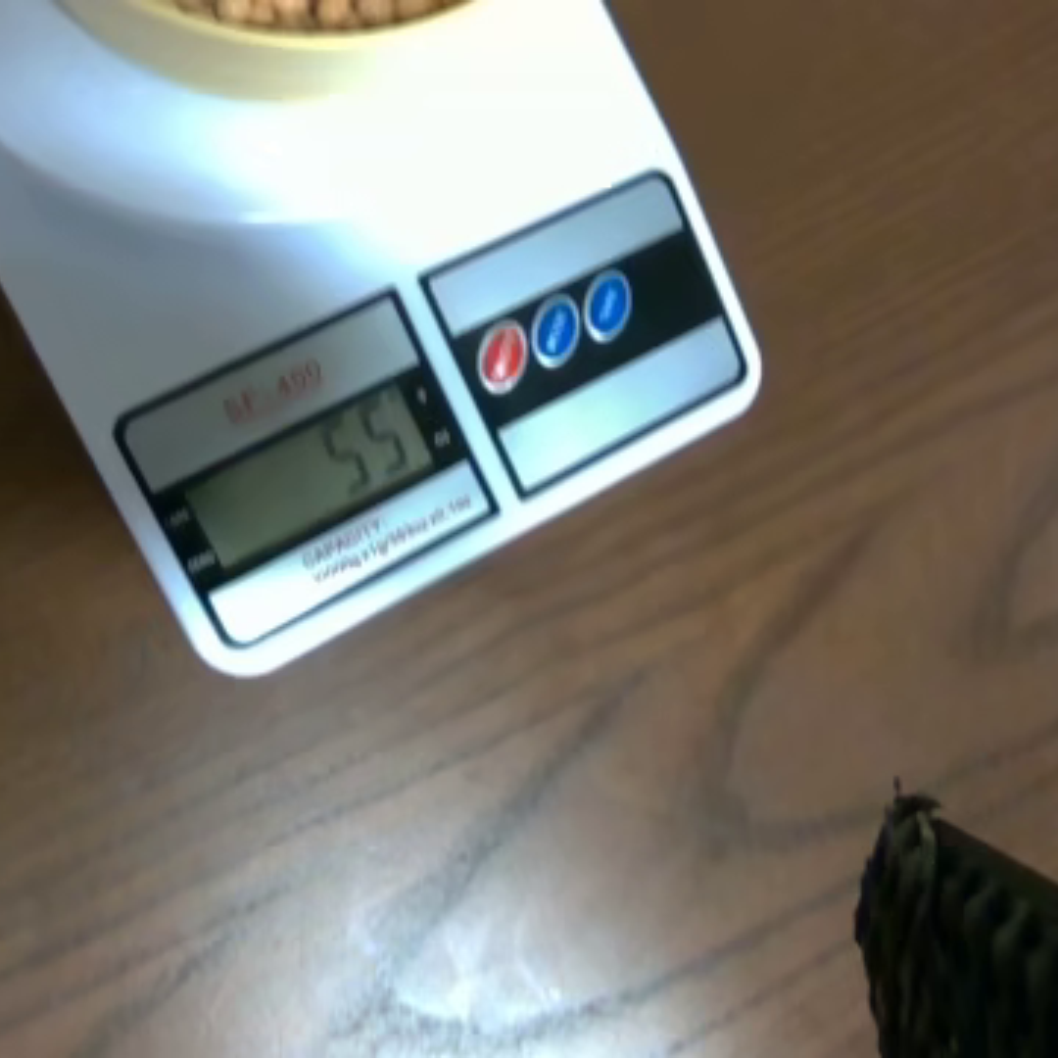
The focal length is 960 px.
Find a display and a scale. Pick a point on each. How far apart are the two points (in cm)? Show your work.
Display: pixel (348, 456), depth ≈ 20.8 cm
Scale: pixel (374, 298), depth ≈ 20.8 cm
Offset in the image plane ≈ 3.5 cm
Depth offset = 20.8 − 20.8 = 0.0 cm
Straight-line distance = √(offset in the image plane² + depth offset²) = √(3.5² + 0.0²) = 3.5 cm
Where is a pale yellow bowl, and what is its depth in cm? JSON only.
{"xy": [257, 63], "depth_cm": 15.3}
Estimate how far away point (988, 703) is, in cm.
26.0
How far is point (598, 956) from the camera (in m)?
0.232
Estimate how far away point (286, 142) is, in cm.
18.4
